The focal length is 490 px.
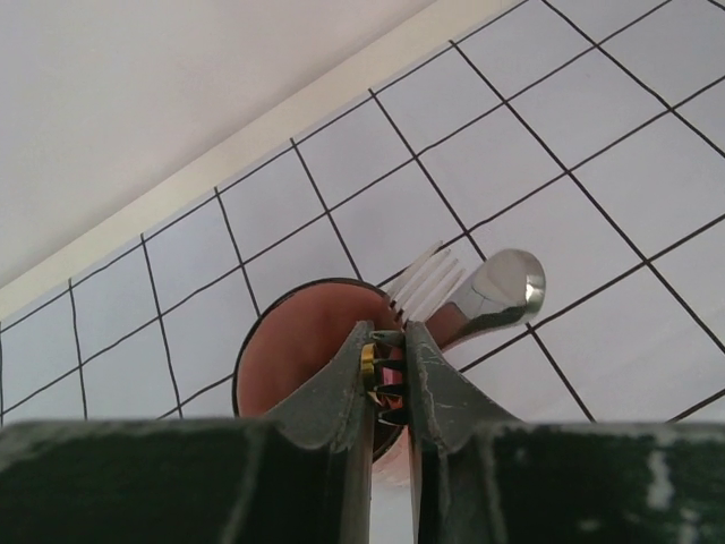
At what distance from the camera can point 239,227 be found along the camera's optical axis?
1.374 feet

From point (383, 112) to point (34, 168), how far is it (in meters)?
0.30

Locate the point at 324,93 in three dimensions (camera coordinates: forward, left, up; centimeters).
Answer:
(44.6, 3.4, 16.2)

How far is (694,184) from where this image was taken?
0.29 meters

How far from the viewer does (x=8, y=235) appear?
1.517 feet

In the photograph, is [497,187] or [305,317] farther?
[497,187]

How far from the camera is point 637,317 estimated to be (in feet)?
0.90

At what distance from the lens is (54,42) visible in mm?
360

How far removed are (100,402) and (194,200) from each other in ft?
0.61

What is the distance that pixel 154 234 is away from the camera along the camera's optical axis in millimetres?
453

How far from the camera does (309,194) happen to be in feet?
1.33

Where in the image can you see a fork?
[425, 285]

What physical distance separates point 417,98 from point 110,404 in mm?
349

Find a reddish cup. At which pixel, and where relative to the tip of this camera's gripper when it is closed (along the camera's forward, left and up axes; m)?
[287, 350], offset (0.078, 0.043, -0.018)

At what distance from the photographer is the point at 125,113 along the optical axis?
419mm

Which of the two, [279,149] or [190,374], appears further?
[279,149]

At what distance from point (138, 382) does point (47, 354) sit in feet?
0.37

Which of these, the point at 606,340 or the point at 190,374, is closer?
the point at 606,340

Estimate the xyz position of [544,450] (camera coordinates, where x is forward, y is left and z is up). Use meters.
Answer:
(0.031, -0.012, -0.012)
